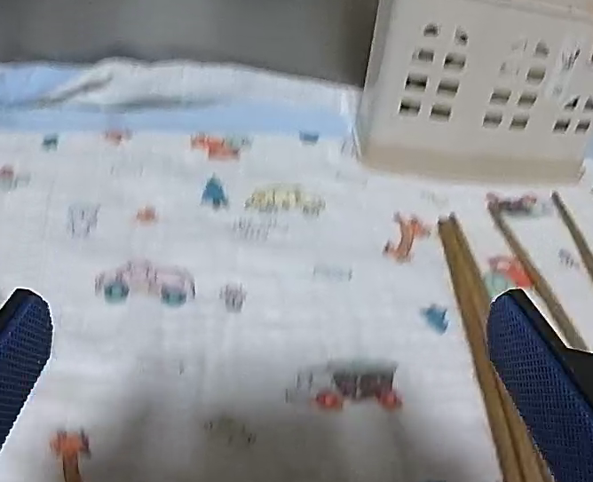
[request] Which is the far one, point (255, 205) or point (359, 25)?
A) point (359, 25)
B) point (255, 205)
[reply] A
[request] Which is the far one, point (256, 19) or point (156, 229)?
A) point (156, 229)
B) point (256, 19)
[reply] B
[request] Which is the far one, point (225, 340) or point (231, 82)?
A) point (225, 340)
B) point (231, 82)
[reply] B
[request] From the camera, how far is point (444, 208)?
A) 66 inches
B) 31 inches
C) 15 inches
[reply] C
[request] How far are point (231, 82) and point (444, 208) from each other?
A) 4 inches
B) 11 inches
C) 5 inches
D) 8 inches
[reply] D
[request] What's the spatial distance between point (256, 19) and point (156, 229)?
A) 20 inches
B) 8 inches
C) 12 inches
D) 5 inches
[reply] B
